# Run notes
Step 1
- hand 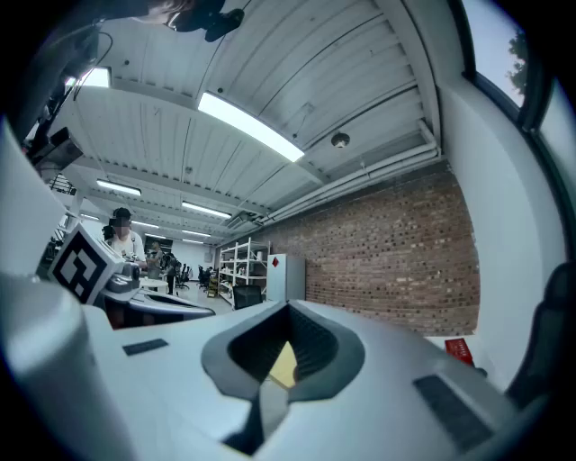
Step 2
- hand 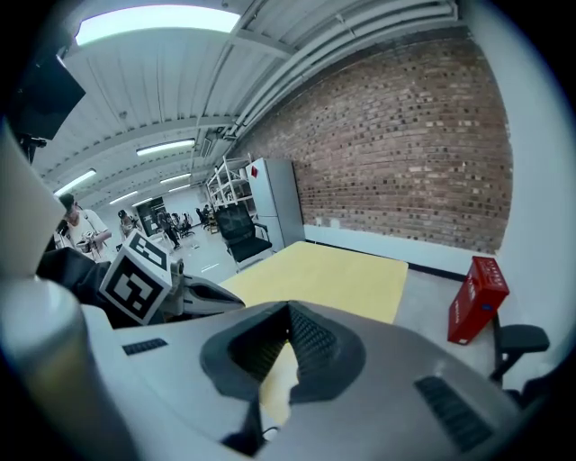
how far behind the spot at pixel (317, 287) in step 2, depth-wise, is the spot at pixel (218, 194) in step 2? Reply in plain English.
I'd say 3.80m.
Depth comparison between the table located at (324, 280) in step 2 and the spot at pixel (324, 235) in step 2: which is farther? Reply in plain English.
It's the spot at pixel (324, 235) in step 2.
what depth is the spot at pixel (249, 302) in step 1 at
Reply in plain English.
It's 1.88m away.
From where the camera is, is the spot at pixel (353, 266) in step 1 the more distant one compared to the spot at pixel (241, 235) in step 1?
No.
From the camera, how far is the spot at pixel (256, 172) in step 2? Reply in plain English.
1.80m, roughly.
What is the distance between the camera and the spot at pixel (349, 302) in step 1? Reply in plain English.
Approximately 1.82m.
